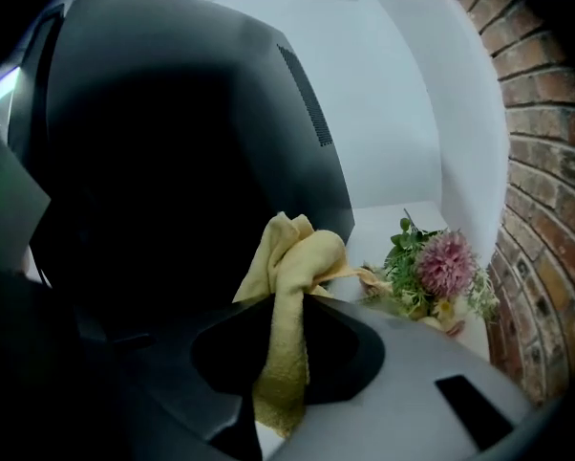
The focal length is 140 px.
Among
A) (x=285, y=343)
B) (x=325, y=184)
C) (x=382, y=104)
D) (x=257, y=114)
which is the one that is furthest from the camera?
(x=382, y=104)

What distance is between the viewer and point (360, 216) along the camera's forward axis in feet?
1.335

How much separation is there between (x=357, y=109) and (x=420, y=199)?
1.126 ft

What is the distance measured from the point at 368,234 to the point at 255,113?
32.0cm

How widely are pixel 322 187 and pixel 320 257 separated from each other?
0.145m

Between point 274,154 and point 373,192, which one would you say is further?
point 373,192

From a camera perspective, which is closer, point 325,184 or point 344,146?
point 325,184

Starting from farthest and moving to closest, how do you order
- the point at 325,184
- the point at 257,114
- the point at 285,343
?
the point at 325,184, the point at 257,114, the point at 285,343

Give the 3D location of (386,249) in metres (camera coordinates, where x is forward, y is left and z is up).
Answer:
(0.250, -0.195, -0.038)

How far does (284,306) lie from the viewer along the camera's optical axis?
0.312ft

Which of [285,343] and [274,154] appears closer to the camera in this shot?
[285,343]

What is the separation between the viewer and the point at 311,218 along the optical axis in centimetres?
19.5

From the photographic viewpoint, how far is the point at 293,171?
0.542 ft

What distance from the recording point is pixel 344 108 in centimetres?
35.5

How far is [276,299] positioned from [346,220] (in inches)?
10.02

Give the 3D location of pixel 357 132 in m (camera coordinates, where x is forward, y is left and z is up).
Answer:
(0.373, -0.220, 0.308)

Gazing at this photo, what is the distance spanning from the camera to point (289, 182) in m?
0.161

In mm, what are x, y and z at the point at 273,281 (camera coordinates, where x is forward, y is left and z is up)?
(102, 10, -37)

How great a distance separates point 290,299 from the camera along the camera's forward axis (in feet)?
0.311

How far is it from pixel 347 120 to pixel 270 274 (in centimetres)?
50.6

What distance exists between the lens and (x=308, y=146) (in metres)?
0.188

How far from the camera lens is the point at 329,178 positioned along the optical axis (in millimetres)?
236

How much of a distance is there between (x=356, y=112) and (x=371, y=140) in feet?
0.326
